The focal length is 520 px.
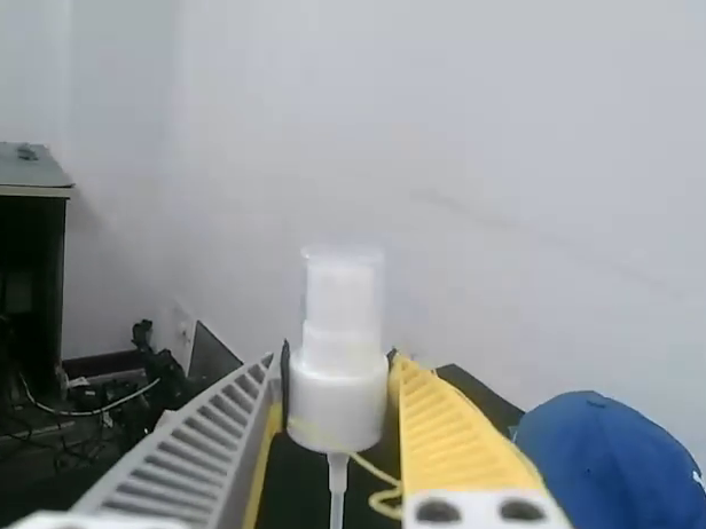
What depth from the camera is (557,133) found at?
24.54 inches

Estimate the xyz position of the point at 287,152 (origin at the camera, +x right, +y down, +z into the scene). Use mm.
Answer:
(-132, -224, 1039)

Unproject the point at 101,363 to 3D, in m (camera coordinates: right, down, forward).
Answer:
(-0.817, 0.322, 1.686)

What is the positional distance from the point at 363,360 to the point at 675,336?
0.540 metres

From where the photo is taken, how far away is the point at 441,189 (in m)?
0.760

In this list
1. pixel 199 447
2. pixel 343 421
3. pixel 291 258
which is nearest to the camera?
pixel 199 447

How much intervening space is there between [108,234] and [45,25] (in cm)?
60.6

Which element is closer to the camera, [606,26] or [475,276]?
[606,26]

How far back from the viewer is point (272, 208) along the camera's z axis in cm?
109.4

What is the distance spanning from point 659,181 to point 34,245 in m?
1.578

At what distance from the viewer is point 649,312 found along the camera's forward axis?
56.5 cm

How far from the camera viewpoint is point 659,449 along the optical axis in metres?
0.409

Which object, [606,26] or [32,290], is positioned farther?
[32,290]

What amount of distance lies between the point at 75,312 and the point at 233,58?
3.326ft

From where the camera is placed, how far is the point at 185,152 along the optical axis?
4.515 feet

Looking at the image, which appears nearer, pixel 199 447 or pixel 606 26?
pixel 199 447

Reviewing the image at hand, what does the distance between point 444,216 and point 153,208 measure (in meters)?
1.108

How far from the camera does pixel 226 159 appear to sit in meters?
1.222

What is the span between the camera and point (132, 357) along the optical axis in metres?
1.695

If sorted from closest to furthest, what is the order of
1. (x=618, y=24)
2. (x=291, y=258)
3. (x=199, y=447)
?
(x=199, y=447) → (x=618, y=24) → (x=291, y=258)

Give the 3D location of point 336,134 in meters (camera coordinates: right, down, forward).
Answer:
(-0.030, -0.231, 0.923)

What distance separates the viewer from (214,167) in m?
1.264

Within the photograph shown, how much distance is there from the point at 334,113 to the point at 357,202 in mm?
166
